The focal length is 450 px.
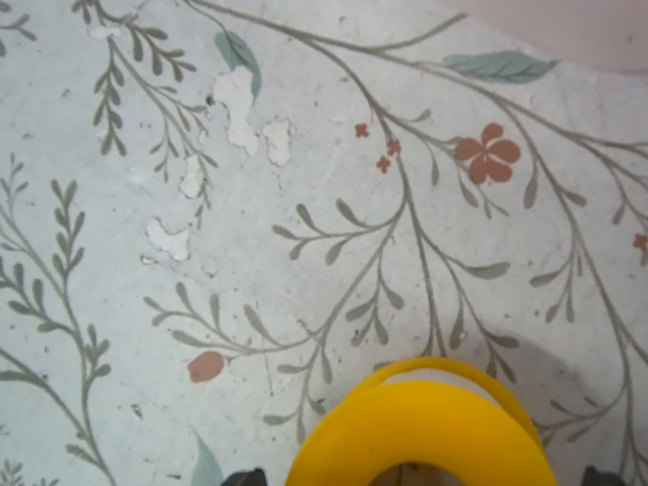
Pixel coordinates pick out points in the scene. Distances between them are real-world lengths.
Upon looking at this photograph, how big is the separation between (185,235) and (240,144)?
28mm

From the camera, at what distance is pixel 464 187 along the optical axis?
4.40 inches

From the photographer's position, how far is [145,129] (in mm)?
143

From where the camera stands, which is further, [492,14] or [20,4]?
[20,4]

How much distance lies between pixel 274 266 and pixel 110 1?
0.296ft

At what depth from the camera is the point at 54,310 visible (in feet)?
0.487

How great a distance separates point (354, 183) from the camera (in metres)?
0.122

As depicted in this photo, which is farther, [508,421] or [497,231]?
[497,231]

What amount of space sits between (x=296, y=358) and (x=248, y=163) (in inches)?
2.04

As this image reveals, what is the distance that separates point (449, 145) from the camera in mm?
114

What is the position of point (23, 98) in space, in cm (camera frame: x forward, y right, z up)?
(15.7, -8.7, 4.0)

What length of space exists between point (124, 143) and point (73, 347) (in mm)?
56

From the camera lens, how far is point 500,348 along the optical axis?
0.106 m

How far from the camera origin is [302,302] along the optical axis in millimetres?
124

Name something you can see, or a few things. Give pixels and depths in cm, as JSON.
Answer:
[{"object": "flowered desk", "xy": [64, 167], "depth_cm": 15.0}]

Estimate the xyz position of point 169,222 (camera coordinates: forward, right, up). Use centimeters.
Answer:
(13.9, -4.2, 0.5)

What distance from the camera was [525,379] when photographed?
10.4 cm

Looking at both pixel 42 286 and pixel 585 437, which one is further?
pixel 42 286
